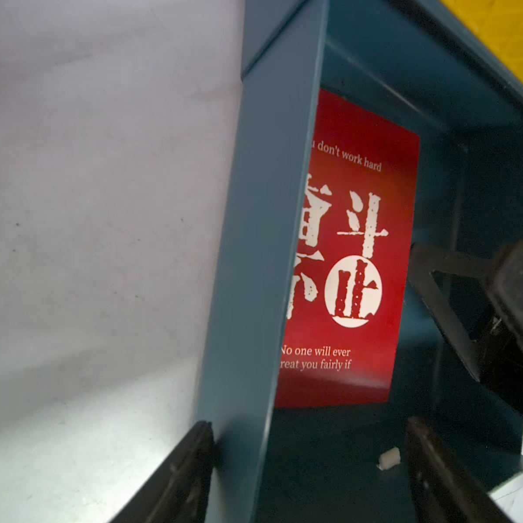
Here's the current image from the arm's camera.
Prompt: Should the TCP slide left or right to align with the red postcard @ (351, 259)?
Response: It's right for the red postcard @ (351, 259).

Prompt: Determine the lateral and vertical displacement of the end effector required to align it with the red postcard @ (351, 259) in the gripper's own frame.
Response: It's 0.026 meters right and 0.024 meters up in the gripper's frame.

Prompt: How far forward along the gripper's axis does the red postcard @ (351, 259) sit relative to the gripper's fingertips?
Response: 0.068 meters more.

